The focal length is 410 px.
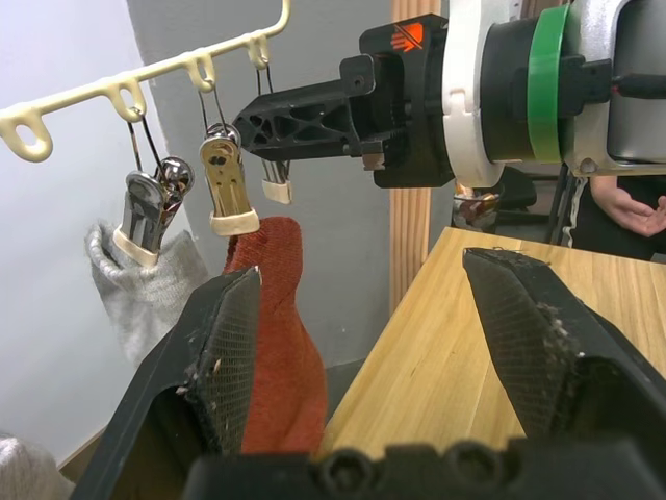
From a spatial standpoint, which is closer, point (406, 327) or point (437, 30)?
point (437, 30)

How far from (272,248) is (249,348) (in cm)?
10.5

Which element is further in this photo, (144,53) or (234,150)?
(144,53)

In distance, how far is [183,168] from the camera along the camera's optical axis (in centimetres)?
14.6

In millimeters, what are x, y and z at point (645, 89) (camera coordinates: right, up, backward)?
(80, 42, -108)

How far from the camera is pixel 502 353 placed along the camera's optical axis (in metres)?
0.086

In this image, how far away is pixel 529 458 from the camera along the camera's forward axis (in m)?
0.052

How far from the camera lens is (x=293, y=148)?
0.515 feet

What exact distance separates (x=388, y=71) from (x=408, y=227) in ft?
1.145

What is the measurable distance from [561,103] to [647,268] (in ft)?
1.545

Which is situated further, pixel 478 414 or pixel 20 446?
pixel 478 414

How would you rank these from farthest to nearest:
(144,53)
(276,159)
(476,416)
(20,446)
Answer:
(144,53), (476,416), (276,159), (20,446)

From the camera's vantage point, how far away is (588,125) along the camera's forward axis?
119mm

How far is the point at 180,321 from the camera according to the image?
7.4 cm

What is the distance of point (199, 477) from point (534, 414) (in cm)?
5.7

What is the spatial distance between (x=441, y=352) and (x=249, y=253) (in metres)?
0.244

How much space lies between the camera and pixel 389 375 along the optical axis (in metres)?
0.350

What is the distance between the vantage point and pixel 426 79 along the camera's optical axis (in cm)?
13.1

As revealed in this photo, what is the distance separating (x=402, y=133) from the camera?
0.141 meters

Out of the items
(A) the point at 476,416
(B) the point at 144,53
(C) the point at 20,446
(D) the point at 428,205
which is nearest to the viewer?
(C) the point at 20,446

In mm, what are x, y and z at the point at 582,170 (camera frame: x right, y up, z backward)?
(76, 25, -129)

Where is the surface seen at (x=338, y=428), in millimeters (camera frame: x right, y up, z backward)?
(-1, -135, -305)

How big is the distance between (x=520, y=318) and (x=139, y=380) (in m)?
0.066
